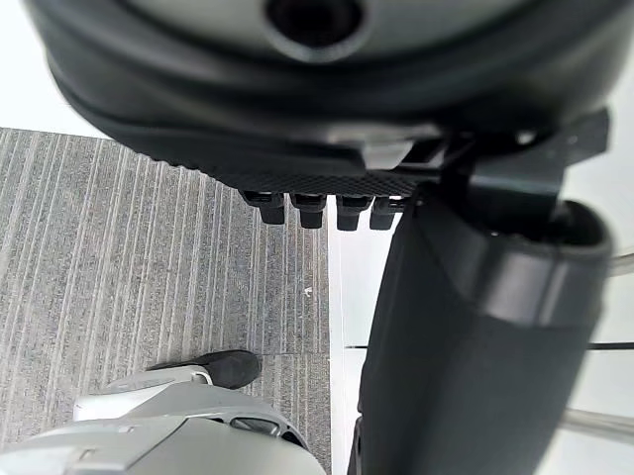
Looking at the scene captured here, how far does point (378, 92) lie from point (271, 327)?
1.939ft

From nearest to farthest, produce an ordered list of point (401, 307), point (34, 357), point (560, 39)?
point (560, 39)
point (401, 307)
point (34, 357)

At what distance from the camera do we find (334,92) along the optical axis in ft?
0.163

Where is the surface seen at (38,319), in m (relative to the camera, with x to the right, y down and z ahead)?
(-0.509, 0.116, 0.511)

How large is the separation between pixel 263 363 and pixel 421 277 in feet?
1.916

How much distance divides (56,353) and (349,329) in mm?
506

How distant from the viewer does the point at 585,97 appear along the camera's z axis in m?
0.046

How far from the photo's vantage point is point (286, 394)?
1.902 ft

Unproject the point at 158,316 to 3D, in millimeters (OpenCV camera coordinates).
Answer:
(-323, 120, 557)

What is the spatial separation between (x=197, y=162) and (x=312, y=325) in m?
0.575

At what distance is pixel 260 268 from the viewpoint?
0.621 m

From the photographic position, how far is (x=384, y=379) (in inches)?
2.57

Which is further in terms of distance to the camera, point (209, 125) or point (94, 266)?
point (94, 266)

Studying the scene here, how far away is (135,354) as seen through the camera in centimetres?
53.4

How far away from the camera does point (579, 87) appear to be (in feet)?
0.148

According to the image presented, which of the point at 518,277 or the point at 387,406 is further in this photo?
the point at 387,406

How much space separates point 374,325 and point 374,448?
0.028 metres

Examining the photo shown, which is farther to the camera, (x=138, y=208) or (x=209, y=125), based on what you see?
(x=138, y=208)

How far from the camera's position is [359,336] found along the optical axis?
1.477ft

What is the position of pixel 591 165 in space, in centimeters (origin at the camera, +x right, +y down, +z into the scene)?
(12.3, -4.1, 13.9)

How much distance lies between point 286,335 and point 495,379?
585 mm

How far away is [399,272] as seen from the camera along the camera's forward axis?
0.063 m

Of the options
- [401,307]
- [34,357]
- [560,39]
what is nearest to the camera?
[560,39]
